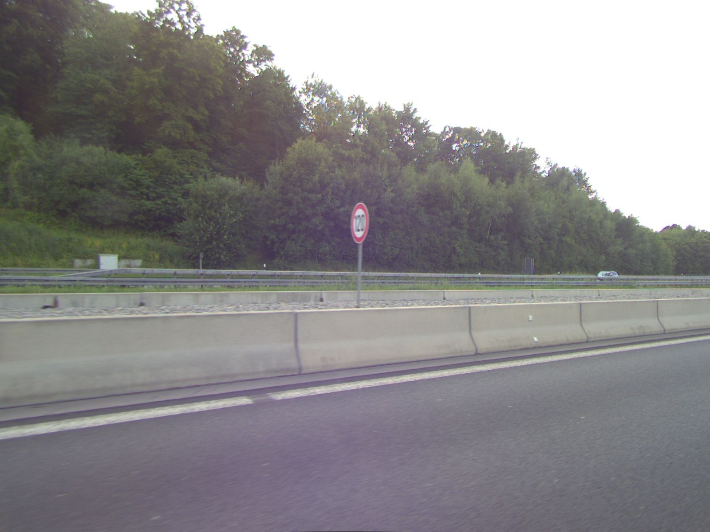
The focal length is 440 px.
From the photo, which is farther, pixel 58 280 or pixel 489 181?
pixel 489 181

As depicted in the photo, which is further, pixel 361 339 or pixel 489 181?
pixel 489 181

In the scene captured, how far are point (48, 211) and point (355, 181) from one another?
27.3m

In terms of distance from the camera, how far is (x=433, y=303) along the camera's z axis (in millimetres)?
9361

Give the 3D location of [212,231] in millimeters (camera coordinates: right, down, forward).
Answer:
(-12037, -2799, 36846)

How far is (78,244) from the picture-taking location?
3359 cm

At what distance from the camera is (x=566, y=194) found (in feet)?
240

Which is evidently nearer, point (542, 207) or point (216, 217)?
point (216, 217)

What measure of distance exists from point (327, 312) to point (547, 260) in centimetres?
6396

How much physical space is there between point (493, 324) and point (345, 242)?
36.5 m

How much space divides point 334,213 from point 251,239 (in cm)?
816

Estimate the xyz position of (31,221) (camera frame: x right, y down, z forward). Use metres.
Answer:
(-26.73, -3.51, 35.68)

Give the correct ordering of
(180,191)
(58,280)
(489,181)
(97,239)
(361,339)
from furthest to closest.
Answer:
(489,181), (180,191), (97,239), (58,280), (361,339)

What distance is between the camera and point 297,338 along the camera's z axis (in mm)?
6331

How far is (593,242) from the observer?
7442cm

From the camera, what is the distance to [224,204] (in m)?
36.1

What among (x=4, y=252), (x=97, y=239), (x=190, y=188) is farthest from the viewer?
(x=190, y=188)

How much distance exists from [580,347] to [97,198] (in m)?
39.9

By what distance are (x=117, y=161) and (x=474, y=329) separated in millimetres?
40809

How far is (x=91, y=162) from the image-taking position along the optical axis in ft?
123

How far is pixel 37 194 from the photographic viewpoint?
3710cm

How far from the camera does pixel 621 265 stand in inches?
3095

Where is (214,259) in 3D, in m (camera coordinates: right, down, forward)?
(-11.86, -0.52, 36.80)
